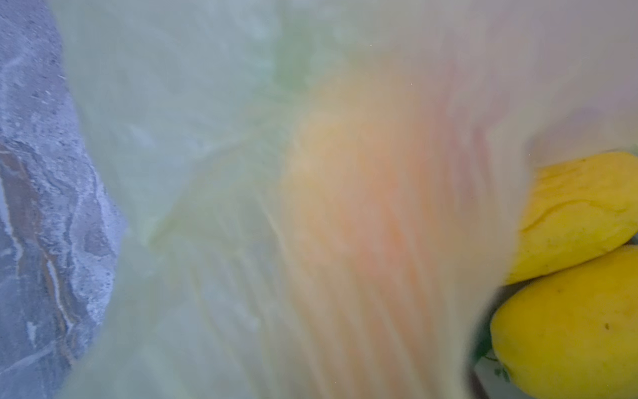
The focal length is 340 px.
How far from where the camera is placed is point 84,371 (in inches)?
7.55

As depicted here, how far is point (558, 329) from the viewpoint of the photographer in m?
0.139

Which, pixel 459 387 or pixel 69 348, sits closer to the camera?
pixel 459 387

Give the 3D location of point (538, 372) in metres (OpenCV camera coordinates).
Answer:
(0.096, 0.070, 0.141)

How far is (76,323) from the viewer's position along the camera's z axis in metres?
0.197

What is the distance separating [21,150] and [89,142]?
35 millimetres

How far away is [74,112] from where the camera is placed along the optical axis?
22.5 centimetres

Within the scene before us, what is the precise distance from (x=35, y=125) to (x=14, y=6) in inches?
3.43

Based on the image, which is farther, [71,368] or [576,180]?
[71,368]

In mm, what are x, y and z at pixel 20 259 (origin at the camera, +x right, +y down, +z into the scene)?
(-149, 26, 207)

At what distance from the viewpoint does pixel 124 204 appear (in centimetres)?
20.9

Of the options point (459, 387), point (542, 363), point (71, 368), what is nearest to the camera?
point (459, 387)

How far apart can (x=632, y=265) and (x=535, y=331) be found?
0.056m

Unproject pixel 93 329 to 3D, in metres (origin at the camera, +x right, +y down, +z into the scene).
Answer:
(-0.107, 0.058, 0.196)

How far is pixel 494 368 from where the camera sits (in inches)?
6.68

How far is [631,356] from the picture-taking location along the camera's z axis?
0.418 ft

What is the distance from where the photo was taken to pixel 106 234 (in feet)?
0.678

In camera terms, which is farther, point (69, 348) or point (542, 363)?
point (69, 348)

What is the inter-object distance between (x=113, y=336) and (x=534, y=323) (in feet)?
0.661

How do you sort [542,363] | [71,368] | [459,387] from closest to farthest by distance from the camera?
[459,387] → [542,363] → [71,368]

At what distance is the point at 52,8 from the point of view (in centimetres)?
24.4

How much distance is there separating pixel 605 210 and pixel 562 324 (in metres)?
0.055

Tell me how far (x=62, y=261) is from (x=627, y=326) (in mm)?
272
